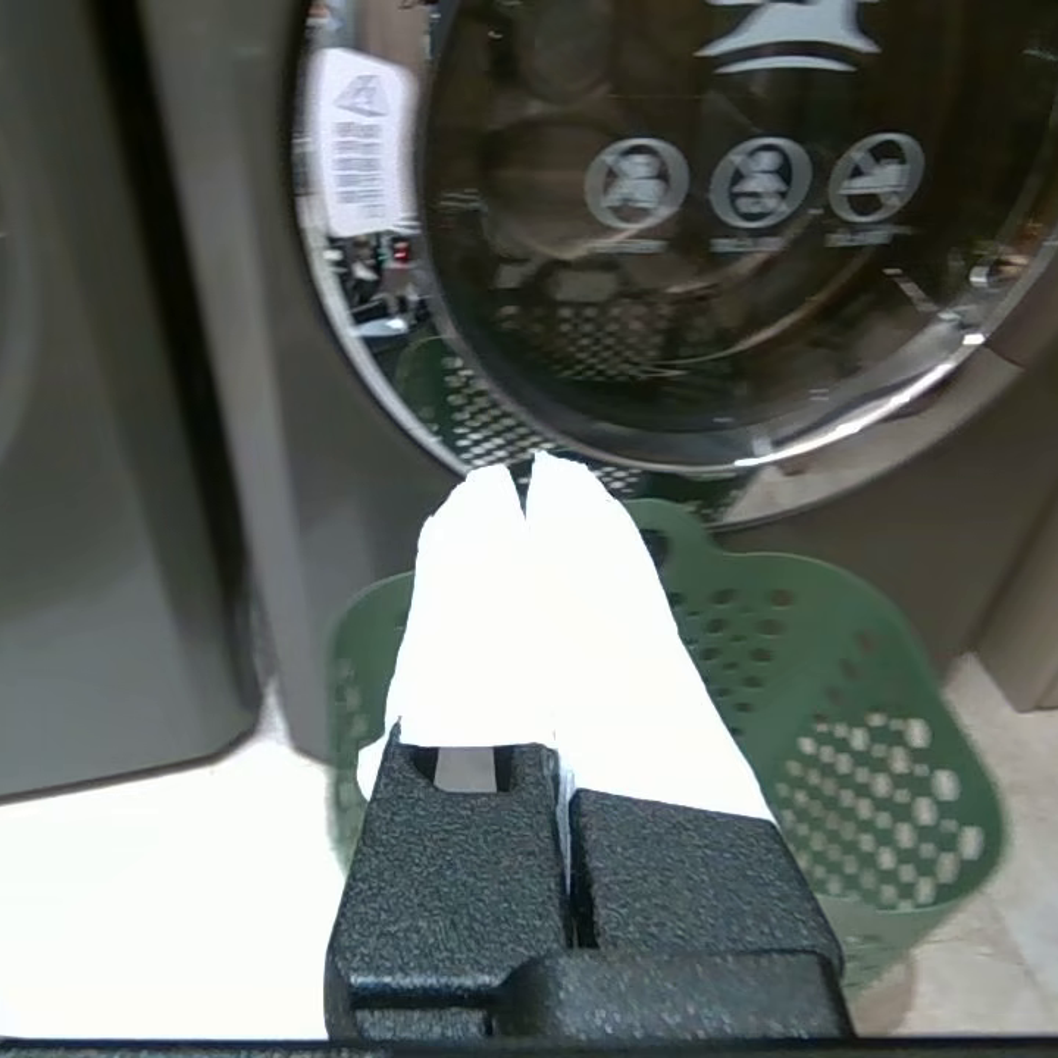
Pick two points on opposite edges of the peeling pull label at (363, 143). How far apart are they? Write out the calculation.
Physical size ~ 5.5 cm
Edges: (310, 143), (412, 143)
Apparent size = 412 - 310 = 102 px
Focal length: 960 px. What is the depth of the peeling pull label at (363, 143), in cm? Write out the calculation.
Depth = focal length * physical size / apparent size = 960 * 5.5 / 102 = 51.8 cm
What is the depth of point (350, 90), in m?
0.50
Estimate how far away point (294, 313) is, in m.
0.59
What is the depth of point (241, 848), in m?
0.86
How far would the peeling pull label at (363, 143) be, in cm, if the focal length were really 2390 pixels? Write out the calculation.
Depth = focal length * physical size / apparent size = 2390 * 5.5 / 102 = 128.9 cm
